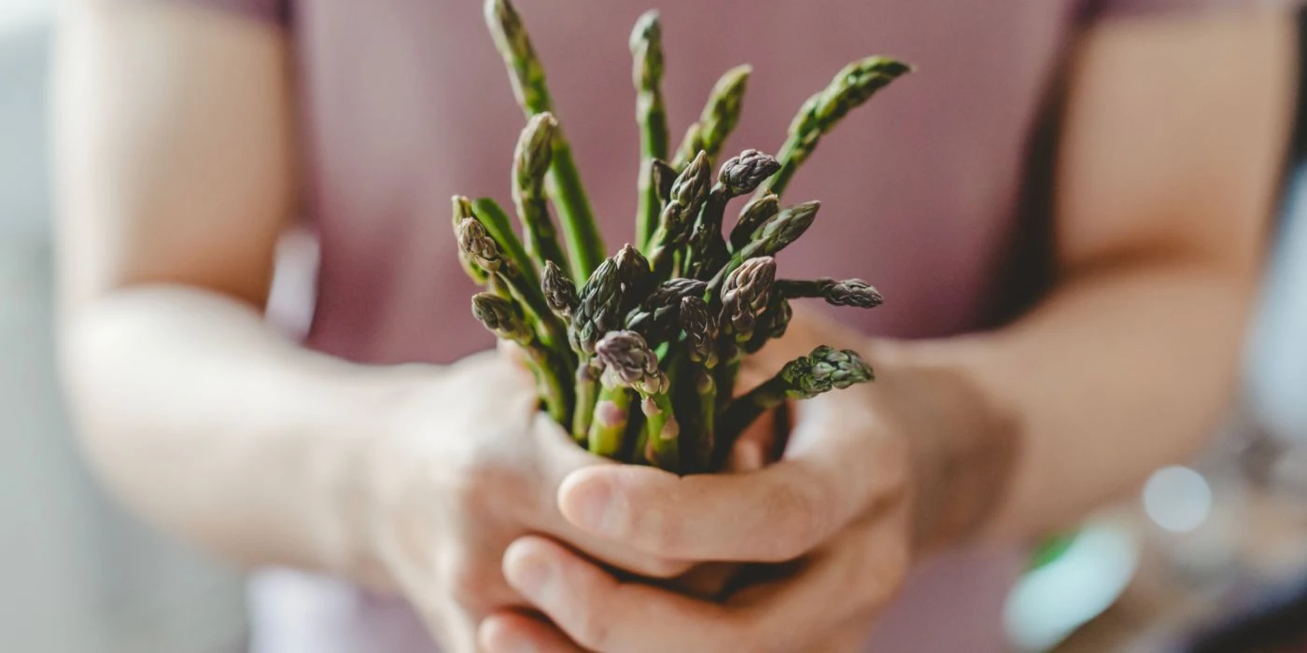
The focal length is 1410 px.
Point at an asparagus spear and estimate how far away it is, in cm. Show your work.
Location: (647, 118)
Opposite edges: (642, 248), (650, 10)
Apparent span = √((650 - 642)² + (248 - 10)²) = 238 px
True span ≈ 6.5 cm
Distance = focal length · true span / apparent span = 1410 · 6.5 / 238 = 38.5 cm
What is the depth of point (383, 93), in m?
0.536
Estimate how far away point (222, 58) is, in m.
0.526
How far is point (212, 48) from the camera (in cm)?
52.3
